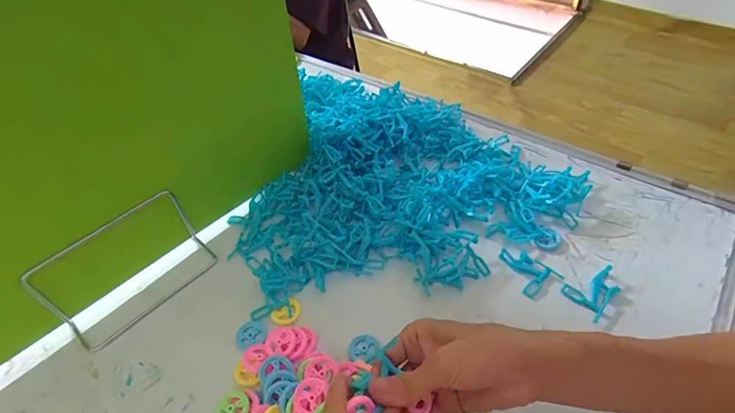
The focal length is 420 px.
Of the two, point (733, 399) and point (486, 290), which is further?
point (486, 290)

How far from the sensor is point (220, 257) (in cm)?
47.8

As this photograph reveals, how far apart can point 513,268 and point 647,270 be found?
0.440 ft

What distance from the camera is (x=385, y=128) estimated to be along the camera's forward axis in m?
0.55

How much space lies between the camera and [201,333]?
1.358ft

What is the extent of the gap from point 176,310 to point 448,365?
0.30 metres

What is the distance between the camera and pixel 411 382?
10.66 inches

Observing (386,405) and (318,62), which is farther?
(318,62)

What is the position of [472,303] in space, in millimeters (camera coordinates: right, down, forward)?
(104, 97, 415)

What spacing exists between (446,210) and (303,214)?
0.549 feet

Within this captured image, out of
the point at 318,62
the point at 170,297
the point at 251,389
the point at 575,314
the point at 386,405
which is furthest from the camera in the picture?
the point at 318,62

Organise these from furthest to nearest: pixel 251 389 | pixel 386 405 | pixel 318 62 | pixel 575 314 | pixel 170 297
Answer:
pixel 318 62 → pixel 170 297 → pixel 575 314 → pixel 251 389 → pixel 386 405

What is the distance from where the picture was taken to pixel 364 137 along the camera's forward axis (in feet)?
1.77

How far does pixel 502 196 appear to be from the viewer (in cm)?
48.9

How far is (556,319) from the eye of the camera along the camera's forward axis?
400 millimetres

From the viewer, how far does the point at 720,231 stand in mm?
455

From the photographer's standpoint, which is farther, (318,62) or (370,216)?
(318,62)

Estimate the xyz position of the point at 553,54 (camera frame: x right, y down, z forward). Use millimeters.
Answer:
(688, -566, 1546)

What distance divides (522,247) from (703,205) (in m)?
0.22

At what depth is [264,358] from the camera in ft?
1.25

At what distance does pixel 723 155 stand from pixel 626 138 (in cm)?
25.8

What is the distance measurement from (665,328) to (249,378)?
0.38 meters

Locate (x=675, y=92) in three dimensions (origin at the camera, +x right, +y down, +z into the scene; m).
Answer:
(1.097, -0.405, 1.487)
